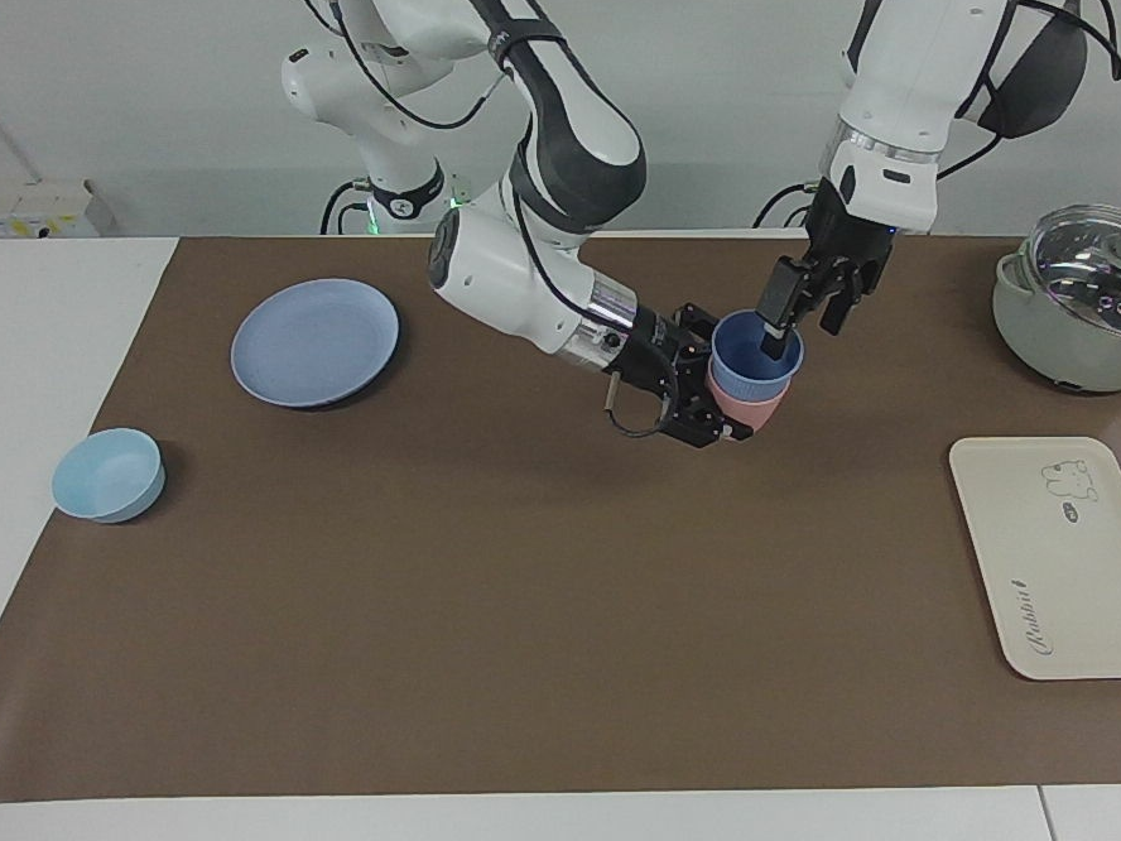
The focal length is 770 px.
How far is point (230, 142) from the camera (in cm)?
179.6
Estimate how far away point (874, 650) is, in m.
0.871
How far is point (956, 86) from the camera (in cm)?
55.4
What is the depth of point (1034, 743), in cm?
81.3
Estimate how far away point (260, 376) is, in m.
1.058
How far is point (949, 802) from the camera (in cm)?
78.0
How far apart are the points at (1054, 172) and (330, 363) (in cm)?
181.6
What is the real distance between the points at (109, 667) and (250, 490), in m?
0.234
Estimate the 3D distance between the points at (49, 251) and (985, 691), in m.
1.451
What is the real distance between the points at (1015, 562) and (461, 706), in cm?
65.9
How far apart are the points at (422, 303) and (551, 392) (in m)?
0.258
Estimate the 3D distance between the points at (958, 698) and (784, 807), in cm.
22.6
